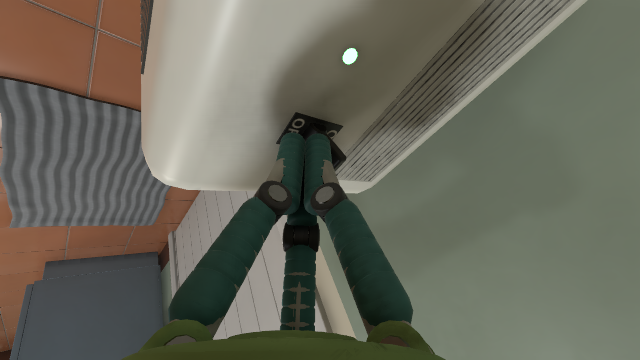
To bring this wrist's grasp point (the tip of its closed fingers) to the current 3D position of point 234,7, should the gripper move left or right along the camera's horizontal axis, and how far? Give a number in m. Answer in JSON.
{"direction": "left", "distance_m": 0.022}

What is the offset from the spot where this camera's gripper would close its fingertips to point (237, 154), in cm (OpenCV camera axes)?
(-4.0, -0.3, 1.0)

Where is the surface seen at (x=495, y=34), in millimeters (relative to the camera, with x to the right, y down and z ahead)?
(101, -84, 136)

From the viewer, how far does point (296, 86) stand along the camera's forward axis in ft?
0.38

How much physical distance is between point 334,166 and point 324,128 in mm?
25

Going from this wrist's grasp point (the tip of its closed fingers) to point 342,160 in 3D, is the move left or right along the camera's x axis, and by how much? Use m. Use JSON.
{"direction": "right", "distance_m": 0.021}

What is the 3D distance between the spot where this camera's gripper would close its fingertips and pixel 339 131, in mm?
41

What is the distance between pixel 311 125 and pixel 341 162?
0.03 m

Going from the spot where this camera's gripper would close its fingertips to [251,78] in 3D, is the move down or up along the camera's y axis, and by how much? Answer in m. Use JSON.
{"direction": "up", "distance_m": 0.033}

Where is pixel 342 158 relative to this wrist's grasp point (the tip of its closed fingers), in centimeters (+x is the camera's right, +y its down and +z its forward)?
(2.1, -0.1, 0.7)

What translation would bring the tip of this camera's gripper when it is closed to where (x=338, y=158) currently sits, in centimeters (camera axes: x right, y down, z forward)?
(1.9, -0.1, 0.5)

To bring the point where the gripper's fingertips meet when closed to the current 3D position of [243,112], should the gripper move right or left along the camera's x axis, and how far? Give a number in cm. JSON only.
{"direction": "left", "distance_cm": 3.0}

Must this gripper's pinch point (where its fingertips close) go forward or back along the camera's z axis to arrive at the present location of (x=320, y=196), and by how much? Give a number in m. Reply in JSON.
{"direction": "back", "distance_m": 0.038}

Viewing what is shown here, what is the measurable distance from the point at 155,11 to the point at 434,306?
1.355 feet

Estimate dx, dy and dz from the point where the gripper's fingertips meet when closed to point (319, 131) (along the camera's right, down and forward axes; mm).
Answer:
(8, -17, 9)

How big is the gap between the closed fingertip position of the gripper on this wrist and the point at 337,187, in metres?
0.04

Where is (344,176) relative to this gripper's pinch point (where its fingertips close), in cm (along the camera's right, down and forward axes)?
(3.0, 0.8, 7.9)

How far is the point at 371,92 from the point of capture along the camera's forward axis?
13.9 centimetres

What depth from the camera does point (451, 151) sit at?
0.34 m

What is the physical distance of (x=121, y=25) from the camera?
19.43 inches
